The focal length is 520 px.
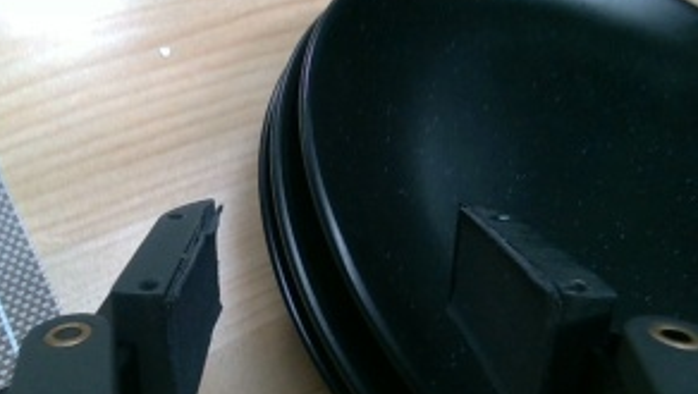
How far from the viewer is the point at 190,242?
82 mm

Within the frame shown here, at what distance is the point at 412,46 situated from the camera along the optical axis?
0.619ft

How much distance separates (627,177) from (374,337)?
0.494ft

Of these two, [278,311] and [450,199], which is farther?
[450,199]

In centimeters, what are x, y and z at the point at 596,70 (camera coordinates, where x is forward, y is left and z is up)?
(22.4, -9.9, 5.1)

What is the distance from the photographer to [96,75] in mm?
171

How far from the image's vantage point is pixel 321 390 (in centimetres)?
14.1

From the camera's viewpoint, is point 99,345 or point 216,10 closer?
point 99,345

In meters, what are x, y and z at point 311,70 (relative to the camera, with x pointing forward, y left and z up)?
(0.144, 0.011, 0.035)

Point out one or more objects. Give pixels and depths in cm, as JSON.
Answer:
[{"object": "dish", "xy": [553, 82], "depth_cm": 21.6}]

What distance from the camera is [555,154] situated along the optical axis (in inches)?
8.09

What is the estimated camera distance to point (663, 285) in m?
0.187

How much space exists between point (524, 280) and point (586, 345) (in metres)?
0.012

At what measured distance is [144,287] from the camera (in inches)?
2.73

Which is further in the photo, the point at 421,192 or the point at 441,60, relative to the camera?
the point at 441,60

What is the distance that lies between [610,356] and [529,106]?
152 millimetres

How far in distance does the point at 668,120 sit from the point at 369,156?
137 millimetres

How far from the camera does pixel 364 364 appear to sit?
109 millimetres
